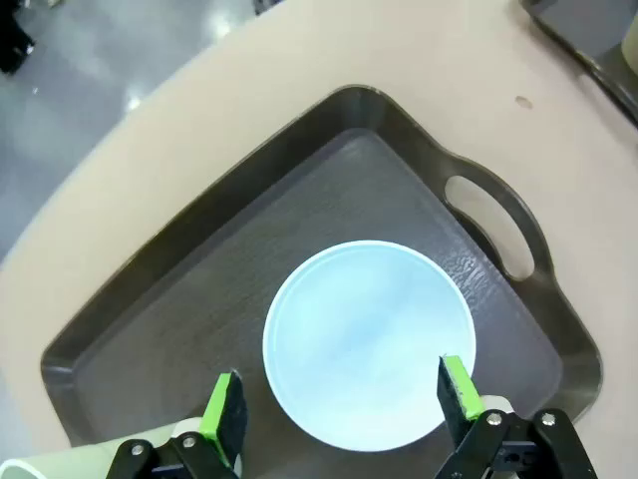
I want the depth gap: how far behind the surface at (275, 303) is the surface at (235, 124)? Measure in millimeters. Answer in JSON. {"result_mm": 98}
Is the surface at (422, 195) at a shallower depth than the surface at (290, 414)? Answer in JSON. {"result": false}
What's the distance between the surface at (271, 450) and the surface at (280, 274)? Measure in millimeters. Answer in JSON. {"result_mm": 128}
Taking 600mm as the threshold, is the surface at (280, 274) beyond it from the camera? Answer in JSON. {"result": false}
